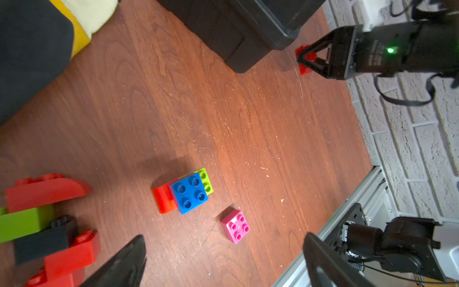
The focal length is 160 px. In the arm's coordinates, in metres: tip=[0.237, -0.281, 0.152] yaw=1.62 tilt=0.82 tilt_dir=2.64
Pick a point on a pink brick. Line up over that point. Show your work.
Pink brick: at (235, 226)
Going straight down, the gripper lands at: (186, 214)
Error right in the picture: about 0.084 m
Error up in the picture: about -0.028 m
Picture right, in the arm's axes = (cos(yaw), sin(yaw)) = (cos(1.62), sin(1.62)) = (-0.049, 0.999)
Picture up, in the arm's axes = (-sin(yaw), cos(yaw)) = (-0.999, -0.049)
Move = error right * picture right + error up * picture up = 0.084 * (-0.049, 0.999) + (-0.028) * (-0.999, -0.049) = (0.024, 0.085) m
Target = tip + move = (0.237, -0.281) + (0.024, 0.085) = (0.261, -0.196) m
Distance to move = sqrt(0.024^2 + 0.085^2) = 0.088 m
Lined up before moving (within 0.02 m)? 0.088 >= 0.02, so no
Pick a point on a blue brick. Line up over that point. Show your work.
Blue brick: at (189, 192)
Going straight down, the gripper lands at: (186, 214)
Error right in the picture: about 0.001 m
Error up in the picture: about 0.021 m
Picture right, in the arm's axes = (cos(yaw), sin(yaw)) = (cos(1.62), sin(1.62)) = (-0.049, 0.999)
Picture up, in the arm's axes = (-sin(yaw), cos(yaw)) = (-0.999, -0.049)
Move = error right * picture right + error up * picture up = 0.001 * (-0.049, 0.999) + 0.021 * (-0.999, -0.049) = (-0.021, 0.000) m
Target = tip + move = (0.237, -0.281) + (-0.021, 0.000) = (0.216, -0.281) m
Distance to move = sqrt((-0.021)^2 + 0.000^2) = 0.021 m
Lined up before moving (within 0.02 m)? 0.021 >= 0.02, so no
